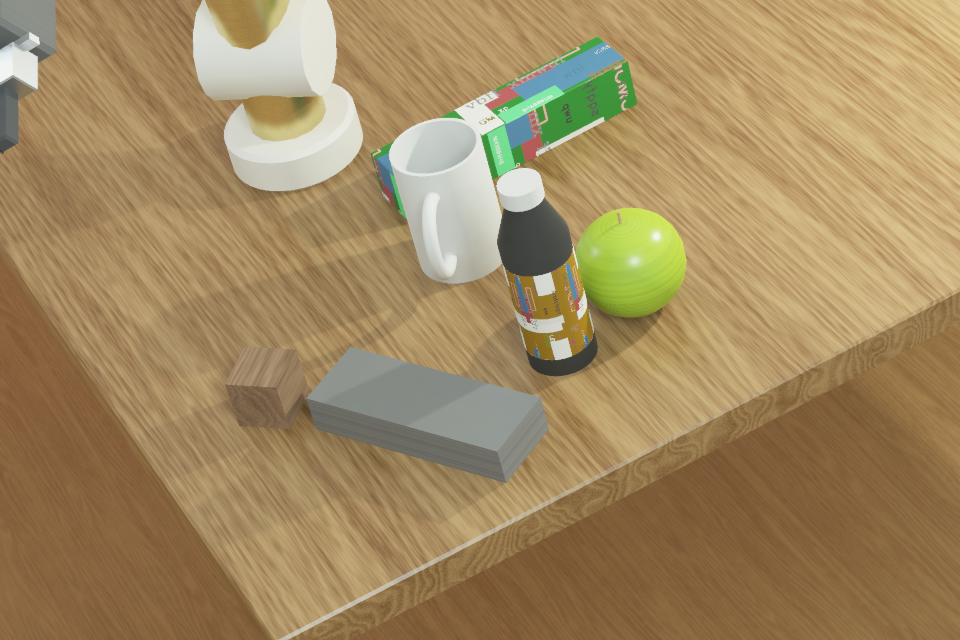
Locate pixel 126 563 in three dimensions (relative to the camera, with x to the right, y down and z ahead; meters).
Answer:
(-0.369, 0.254, 3.330)

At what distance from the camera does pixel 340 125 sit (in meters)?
2.414

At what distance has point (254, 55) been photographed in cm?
235.6

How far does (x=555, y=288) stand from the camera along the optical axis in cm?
214.6

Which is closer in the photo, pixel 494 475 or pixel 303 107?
pixel 494 475

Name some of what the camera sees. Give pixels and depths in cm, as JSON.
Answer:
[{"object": "mug", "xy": [448, 199], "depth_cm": 224.7}]

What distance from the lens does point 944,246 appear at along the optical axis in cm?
221.2

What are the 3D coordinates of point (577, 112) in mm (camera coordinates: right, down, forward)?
(73, -155, 2388)

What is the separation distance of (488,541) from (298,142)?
444 millimetres

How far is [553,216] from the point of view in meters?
2.130

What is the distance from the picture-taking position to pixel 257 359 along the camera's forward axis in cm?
221.5

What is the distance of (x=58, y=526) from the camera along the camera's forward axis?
3.398 meters

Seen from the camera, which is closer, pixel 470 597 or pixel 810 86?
pixel 810 86

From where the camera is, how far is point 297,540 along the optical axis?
2.124 metres

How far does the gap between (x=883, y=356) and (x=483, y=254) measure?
0.302 meters

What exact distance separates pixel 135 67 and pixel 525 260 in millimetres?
586

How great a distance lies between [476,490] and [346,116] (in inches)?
16.23

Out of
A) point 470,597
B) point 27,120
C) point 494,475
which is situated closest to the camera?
point 494,475
